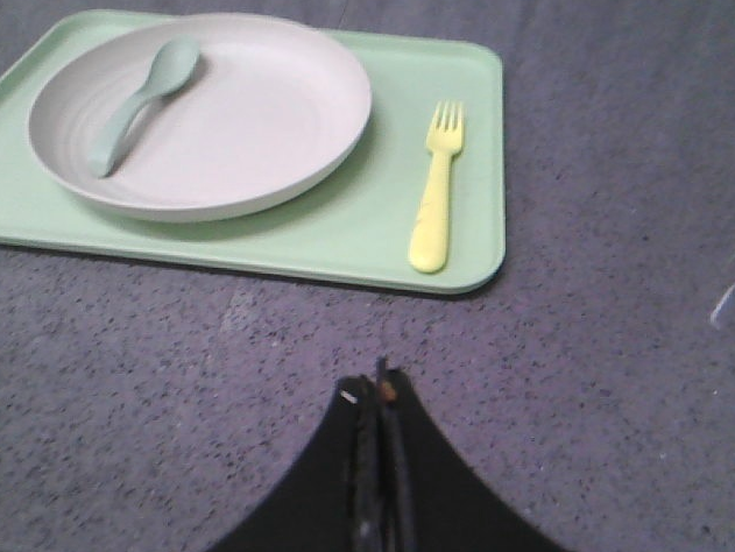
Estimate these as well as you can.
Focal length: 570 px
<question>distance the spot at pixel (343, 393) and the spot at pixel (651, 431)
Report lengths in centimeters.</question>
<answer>21.6 cm</answer>
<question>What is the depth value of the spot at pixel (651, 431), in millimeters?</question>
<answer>267 mm</answer>
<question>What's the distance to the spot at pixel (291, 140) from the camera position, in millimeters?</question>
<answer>402 mm</answer>
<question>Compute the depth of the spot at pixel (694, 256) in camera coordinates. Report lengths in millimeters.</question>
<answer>341 mm</answer>
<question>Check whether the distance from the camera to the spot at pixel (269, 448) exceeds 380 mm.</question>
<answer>nope</answer>
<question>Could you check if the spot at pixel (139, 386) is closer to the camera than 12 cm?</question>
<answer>nope</answer>
